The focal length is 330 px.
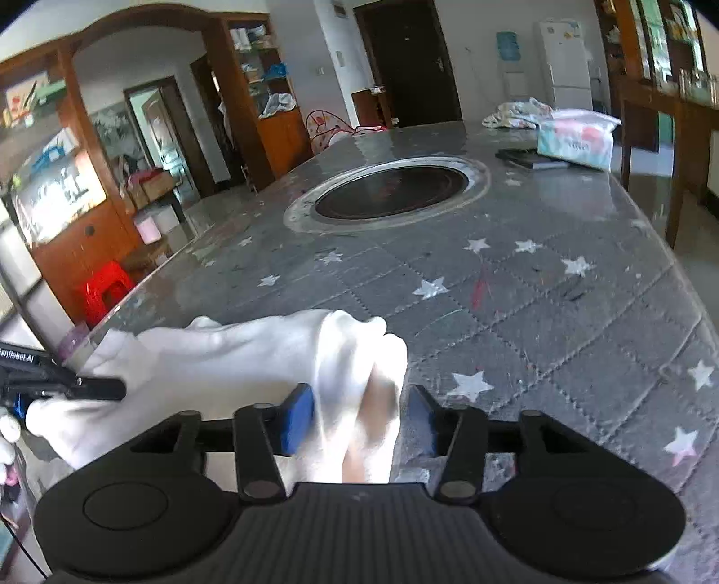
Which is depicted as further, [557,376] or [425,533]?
[557,376]

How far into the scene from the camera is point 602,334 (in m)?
0.17

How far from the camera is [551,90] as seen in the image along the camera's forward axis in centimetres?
265.4

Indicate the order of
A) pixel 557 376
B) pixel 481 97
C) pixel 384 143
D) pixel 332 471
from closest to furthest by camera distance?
pixel 332 471
pixel 557 376
pixel 384 143
pixel 481 97

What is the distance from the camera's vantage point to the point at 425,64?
3.39 meters

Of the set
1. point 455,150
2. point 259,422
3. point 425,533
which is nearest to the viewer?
point 425,533

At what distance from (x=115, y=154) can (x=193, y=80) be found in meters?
1.48

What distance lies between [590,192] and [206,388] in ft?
1.47

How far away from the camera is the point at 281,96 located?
10.234ft

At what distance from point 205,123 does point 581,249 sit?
197.11 inches

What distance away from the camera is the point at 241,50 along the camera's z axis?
2.50 metres

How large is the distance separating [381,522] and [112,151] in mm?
4880

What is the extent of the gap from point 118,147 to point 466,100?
4563 millimetres

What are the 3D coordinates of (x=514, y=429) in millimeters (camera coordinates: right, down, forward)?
(40, 31, 76)

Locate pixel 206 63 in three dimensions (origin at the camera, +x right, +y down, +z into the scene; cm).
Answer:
(-207.5, -335.1, 323.8)

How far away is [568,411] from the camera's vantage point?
0.468 feet

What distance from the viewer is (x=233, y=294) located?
330 millimetres

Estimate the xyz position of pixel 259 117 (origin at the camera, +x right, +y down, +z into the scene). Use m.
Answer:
(-1.027, -1.989, 2.923)

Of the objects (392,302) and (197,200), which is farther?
(197,200)

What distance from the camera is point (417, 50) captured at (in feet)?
10.76

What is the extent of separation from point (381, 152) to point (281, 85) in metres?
3.50

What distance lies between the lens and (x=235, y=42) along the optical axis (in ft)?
7.89

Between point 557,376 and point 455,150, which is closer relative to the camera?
point 557,376
